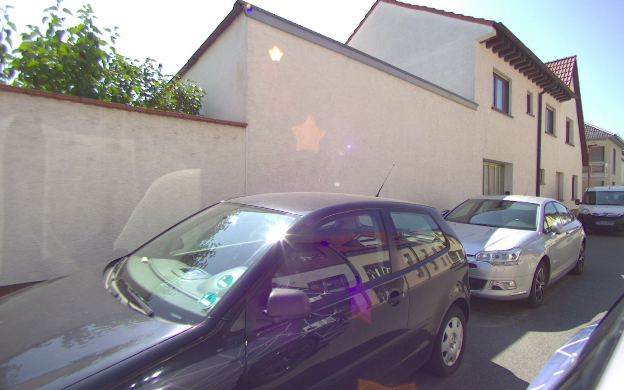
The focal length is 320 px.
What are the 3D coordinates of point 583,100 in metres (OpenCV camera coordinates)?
(15.13, -4.78, 17.71)

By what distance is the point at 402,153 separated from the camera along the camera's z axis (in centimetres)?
691

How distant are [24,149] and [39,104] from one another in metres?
0.43

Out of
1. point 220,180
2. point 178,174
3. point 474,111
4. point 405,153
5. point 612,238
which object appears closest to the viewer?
point 178,174

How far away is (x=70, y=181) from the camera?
3.21 meters

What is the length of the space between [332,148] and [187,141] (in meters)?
2.51

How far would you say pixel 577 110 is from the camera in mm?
17584

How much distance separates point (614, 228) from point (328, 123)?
41.0 ft

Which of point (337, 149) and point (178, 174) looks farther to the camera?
point (337, 149)

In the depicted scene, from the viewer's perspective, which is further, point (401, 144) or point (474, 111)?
point (474, 111)

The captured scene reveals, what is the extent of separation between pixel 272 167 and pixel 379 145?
8.47ft

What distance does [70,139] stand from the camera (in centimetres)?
322

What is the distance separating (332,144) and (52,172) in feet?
12.7

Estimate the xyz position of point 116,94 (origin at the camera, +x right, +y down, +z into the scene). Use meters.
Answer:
(-2.30, -1.13, 3.89)

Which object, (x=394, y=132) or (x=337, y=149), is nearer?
(x=337, y=149)

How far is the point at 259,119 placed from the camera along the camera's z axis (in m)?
4.66

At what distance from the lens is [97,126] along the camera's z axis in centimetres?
337

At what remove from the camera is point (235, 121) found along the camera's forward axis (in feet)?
14.1

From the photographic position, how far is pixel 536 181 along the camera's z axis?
13101 mm

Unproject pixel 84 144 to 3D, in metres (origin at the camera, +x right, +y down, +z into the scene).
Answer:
(-2.29, -0.46, 3.31)

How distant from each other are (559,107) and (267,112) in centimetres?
1657

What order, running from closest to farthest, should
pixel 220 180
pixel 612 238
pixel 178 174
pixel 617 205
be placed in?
pixel 178 174 < pixel 220 180 < pixel 612 238 < pixel 617 205

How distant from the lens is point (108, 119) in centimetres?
344
